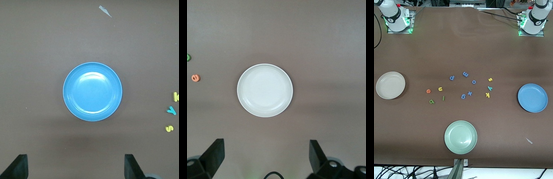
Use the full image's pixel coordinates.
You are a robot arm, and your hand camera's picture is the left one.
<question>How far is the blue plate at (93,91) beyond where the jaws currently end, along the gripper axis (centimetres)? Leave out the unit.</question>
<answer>40.5</answer>
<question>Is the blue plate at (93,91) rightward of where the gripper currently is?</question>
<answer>Yes.</answer>
